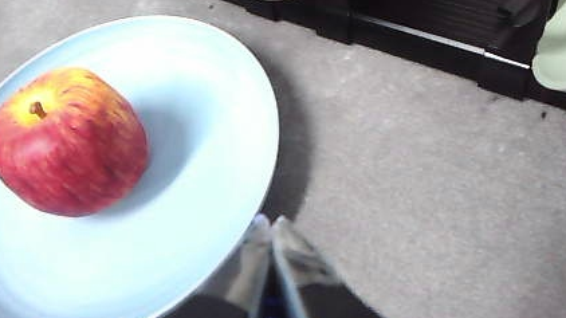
1. Would a finger opening of 1.6 in be too small for the apple? True or false?
True.
2. Horizontally speaking, does the apple need to move left or right to be in the middle of the image?
right
